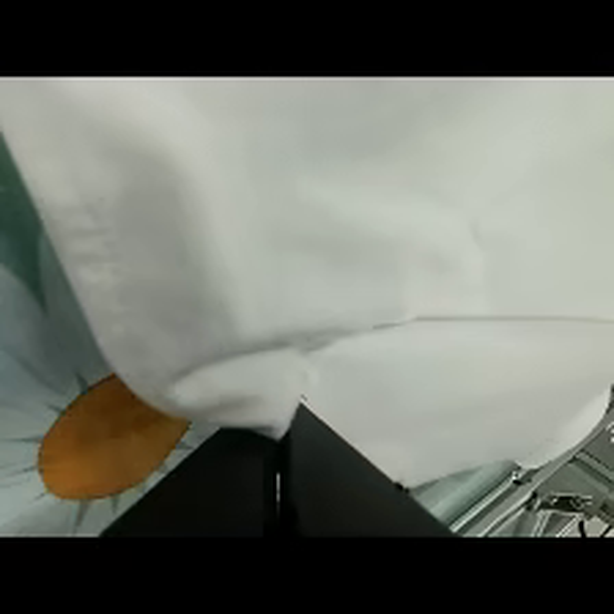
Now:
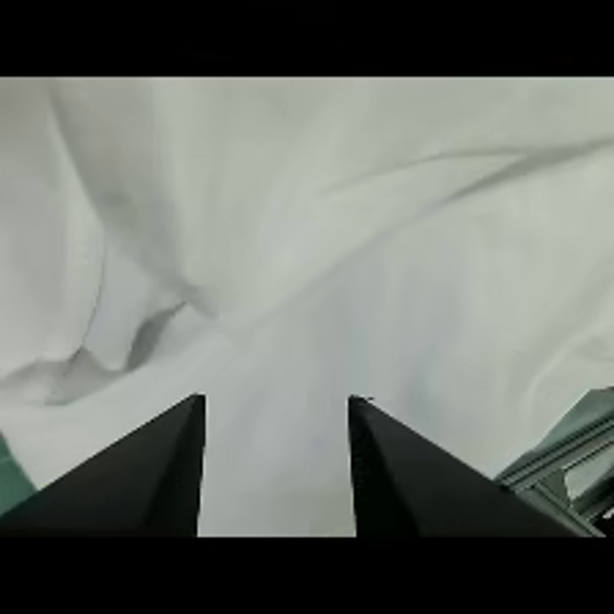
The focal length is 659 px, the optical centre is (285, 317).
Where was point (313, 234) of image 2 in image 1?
[198, 165]
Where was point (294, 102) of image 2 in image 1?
out of view
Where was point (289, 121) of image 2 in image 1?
out of view
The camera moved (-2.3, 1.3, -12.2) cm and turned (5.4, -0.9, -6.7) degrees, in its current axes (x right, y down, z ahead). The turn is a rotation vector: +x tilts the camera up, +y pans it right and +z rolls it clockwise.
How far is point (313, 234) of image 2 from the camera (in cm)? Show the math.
Same point in image 1: (198, 165)
Lens distortion: small
With the camera's turn undone = (198, 165) rotated by (-5.4, 0.9, 6.7) degrees = (224, 221)
Disparity in x = 224 - 313 = -89 px
Pixels from centre = 224 - 285 = -61 px
Depth = (focal length * move right - pixels from centre * move ahead) / disparity = (659 * (-2.3) - (-61) * (-12.2)) / (-89) = (-1515.7 - 744.2) / (-89) = -2259.9 / (-89) = 25.4 cm
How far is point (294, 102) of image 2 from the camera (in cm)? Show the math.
Same point in image 1: out of view, so can't triangulate
Estimated depth ~ 21.6 cm
